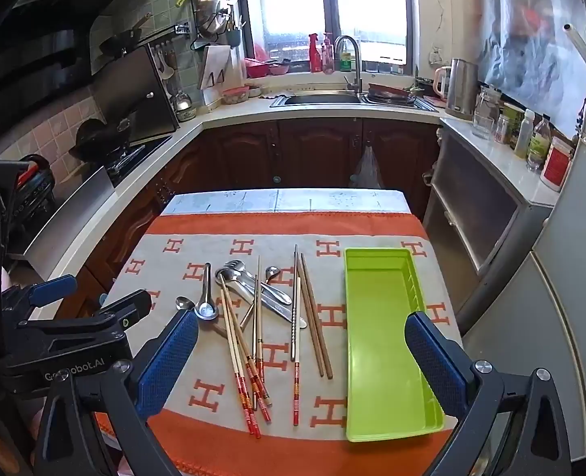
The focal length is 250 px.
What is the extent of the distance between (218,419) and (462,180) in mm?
994

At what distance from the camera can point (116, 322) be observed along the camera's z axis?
0.327 feet

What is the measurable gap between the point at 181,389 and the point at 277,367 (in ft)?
0.491

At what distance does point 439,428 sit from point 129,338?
0.495 metres

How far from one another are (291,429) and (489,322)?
699 millimetres

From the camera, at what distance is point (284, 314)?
37.6cm

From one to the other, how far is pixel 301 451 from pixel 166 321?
0.989ft

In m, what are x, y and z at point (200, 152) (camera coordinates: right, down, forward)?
(-0.421, -0.388, 1.028)

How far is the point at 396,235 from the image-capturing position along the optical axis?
1.571 ft

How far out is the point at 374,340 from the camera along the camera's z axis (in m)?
0.324

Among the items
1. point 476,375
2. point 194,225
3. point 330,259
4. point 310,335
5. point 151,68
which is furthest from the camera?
point 151,68

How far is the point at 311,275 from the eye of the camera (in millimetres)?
428

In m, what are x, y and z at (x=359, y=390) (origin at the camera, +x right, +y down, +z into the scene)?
(0.085, 0.198, 0.273)

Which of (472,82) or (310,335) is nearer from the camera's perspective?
(310,335)

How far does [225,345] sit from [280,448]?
174mm

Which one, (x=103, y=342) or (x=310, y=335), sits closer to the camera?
(x=103, y=342)

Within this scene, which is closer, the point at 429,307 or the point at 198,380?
the point at 198,380

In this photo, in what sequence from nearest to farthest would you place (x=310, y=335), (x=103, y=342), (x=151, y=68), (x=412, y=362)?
(x=103, y=342) → (x=412, y=362) → (x=310, y=335) → (x=151, y=68)

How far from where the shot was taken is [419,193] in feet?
3.702

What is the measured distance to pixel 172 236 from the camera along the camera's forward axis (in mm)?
553

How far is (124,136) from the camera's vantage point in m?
0.712

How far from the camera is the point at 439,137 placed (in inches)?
34.78

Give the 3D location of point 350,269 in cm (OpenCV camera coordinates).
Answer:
(10.1, 5.5, 42.5)
